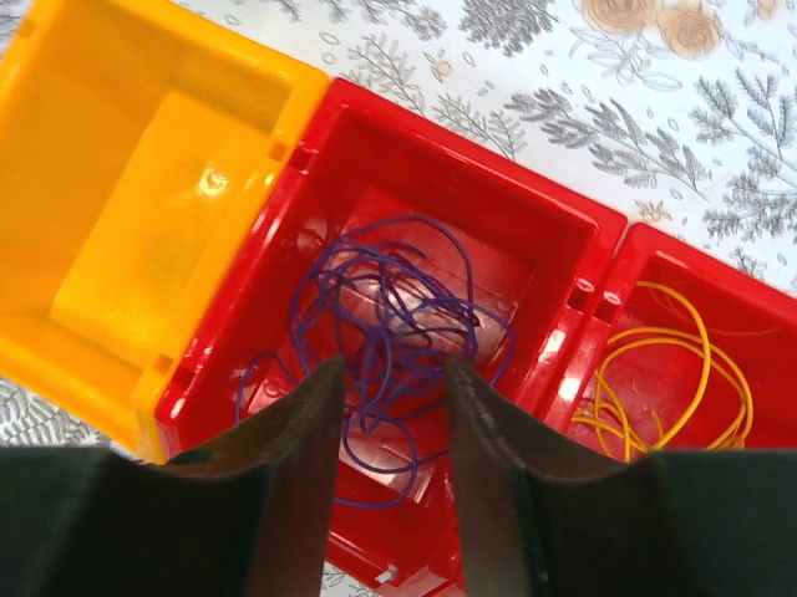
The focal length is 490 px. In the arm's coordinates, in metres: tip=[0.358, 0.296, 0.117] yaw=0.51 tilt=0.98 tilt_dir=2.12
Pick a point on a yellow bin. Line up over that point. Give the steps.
Yellow bin: at (153, 123)
Where the gripper would land: (407, 363)
Error right in the image ≈ -0.137 m
Error up in the image ≈ 0.128 m
Image right, in the arm's axes = (cos(yaw), sin(yaw)) = (cos(0.51), sin(0.51)) = (0.873, 0.488)
Image up, in the arm's axes = (-sin(yaw), cos(yaw)) = (-0.488, 0.873)
Move = error right × image right + error up × image up = -0.137 × (0.873, 0.488) + 0.128 × (-0.488, 0.873) = (-0.182, 0.045) m
New position = tip + move = (0.358, 0.296) + (-0.182, 0.045) = (0.176, 0.341) m
Length of the move = √((-0.182)² + 0.045²) = 0.187 m
Already lined up (within 0.02 m)? 0.187 ≥ 0.02, so no
